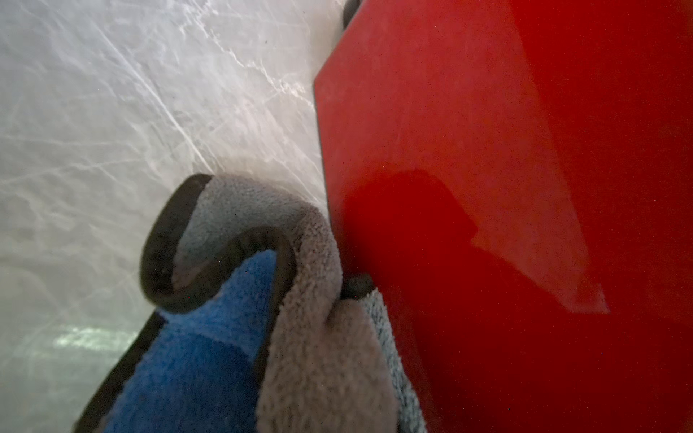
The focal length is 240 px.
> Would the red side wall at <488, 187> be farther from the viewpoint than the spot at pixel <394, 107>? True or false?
False
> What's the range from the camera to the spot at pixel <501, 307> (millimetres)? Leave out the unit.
63
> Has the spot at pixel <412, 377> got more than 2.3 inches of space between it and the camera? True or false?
True
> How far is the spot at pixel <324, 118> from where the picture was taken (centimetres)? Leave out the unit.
12.7
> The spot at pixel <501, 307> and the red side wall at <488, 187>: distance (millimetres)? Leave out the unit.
29
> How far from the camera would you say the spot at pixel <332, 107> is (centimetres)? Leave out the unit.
12.1
